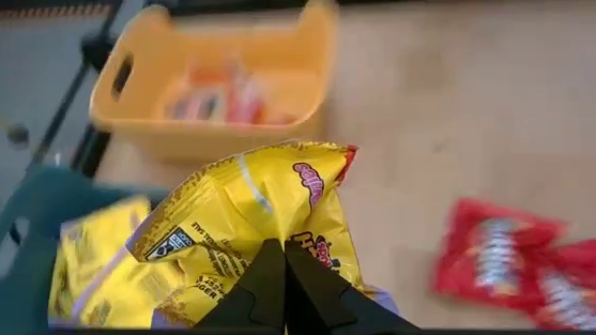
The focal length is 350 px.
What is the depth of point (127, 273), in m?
0.26
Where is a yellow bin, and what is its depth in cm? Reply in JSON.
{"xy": [286, 55], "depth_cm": 34.3}
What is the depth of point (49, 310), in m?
0.28
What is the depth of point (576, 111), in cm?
28.8
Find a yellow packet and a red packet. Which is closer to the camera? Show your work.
Yellow packet: pixel (259, 197), depth ≈ 10.3 cm
Red packet: pixel (497, 233), depth ≈ 25.3 cm
Depths: 10.3 < 25.3
Closer: yellow packet
